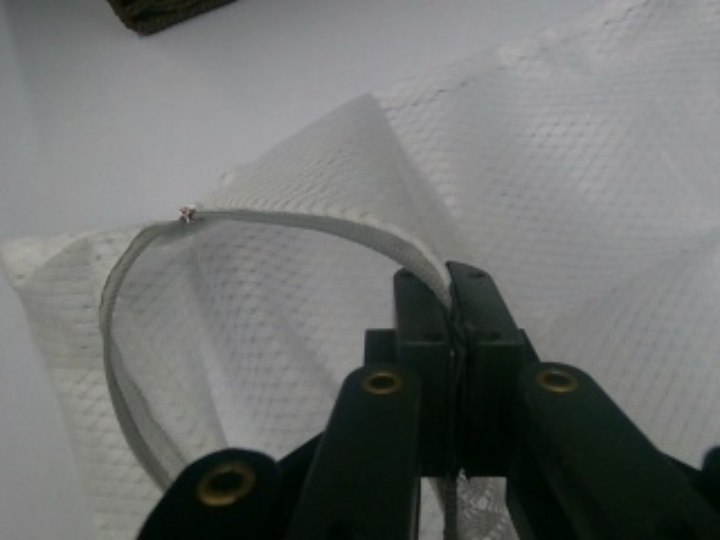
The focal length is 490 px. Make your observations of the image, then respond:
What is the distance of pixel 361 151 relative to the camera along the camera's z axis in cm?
23.6

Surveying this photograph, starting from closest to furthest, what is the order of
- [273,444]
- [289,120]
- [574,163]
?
1. [273,444]
2. [574,163]
3. [289,120]

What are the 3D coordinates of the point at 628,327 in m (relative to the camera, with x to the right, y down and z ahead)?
(0.112, 0.024, 0.196)

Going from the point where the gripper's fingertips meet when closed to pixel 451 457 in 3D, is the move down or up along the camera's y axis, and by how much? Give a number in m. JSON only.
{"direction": "down", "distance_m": 0.023}

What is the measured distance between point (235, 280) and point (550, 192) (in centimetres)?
14.7

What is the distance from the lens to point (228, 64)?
271mm

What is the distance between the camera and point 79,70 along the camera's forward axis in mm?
281

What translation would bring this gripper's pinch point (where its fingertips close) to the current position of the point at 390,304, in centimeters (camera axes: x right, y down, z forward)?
(-0.4, 0.6, 9.8)

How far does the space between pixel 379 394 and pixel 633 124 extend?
223 millimetres

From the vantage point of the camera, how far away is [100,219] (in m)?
0.247

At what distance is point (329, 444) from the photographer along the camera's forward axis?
5.9 cm

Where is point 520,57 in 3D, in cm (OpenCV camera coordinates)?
(8.4, -11.1, 24.9)

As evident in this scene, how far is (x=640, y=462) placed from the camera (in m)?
0.053

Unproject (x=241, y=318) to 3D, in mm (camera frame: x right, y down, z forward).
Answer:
(-49, 20, 208)

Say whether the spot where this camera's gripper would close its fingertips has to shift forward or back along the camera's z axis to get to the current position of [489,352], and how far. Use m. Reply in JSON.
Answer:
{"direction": "back", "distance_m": 0.035}

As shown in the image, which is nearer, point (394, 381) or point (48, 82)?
point (394, 381)

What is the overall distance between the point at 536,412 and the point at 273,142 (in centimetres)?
21.5

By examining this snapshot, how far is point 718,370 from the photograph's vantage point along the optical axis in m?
0.185

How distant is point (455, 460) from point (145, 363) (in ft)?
0.552

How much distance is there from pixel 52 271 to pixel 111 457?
89mm

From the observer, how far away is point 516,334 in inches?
3.13

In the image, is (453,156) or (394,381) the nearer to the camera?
(394,381)

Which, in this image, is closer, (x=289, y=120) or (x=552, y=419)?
(x=552, y=419)

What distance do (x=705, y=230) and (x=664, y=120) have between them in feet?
0.194

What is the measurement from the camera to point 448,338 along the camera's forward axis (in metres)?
0.082

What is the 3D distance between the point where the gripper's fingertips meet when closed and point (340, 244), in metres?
0.112

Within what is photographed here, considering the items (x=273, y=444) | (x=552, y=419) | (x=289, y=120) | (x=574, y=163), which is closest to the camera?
(x=552, y=419)
